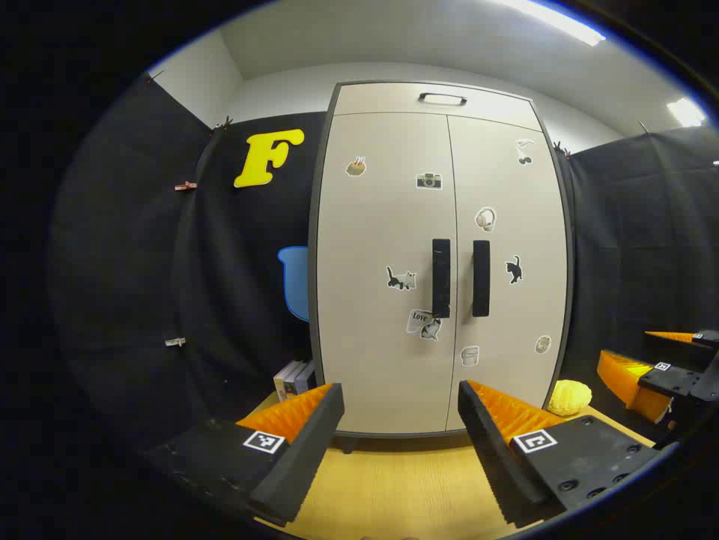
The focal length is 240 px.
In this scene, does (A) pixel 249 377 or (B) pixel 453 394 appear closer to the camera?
(B) pixel 453 394

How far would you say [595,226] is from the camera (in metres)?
0.500

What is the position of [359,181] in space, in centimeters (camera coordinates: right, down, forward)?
(-0.4, -19.1, 43.2)

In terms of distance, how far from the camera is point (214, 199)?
867 mm

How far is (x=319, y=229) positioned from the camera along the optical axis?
0.440 metres

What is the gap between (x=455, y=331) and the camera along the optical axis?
395 millimetres

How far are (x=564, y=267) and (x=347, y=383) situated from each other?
1.725 feet

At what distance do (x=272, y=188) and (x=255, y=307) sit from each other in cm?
52.8

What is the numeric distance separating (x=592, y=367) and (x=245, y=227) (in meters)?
1.436

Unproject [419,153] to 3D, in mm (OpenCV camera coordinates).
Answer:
(110, -266, 417)

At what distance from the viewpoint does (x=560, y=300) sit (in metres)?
0.359

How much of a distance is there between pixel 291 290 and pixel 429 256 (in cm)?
60.4

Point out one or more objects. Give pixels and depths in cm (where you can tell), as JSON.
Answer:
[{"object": "wooden floor", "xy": [401, 487]}, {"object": "shoe cabinet", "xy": [440, 262], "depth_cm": 37.1}]

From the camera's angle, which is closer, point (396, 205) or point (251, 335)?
point (396, 205)

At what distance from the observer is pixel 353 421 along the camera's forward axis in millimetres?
430

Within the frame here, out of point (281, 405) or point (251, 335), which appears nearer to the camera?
point (281, 405)

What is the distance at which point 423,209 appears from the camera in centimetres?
41.1

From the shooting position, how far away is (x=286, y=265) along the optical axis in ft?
2.856
